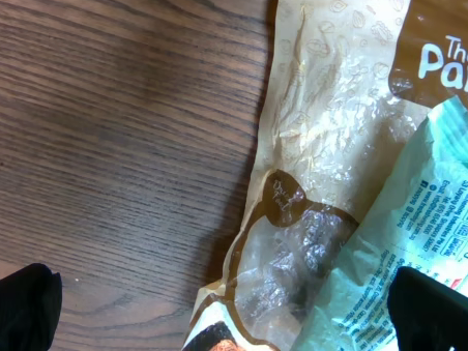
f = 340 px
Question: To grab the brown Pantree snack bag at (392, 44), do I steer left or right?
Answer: Right.

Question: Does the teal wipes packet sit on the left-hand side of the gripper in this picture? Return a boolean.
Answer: False

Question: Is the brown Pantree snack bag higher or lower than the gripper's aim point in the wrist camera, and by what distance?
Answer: Up by 0.059 m.

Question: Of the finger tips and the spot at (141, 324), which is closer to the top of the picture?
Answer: The finger tips.

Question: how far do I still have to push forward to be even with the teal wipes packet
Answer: 0.006 m.

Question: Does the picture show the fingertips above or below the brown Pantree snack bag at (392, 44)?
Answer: Below.

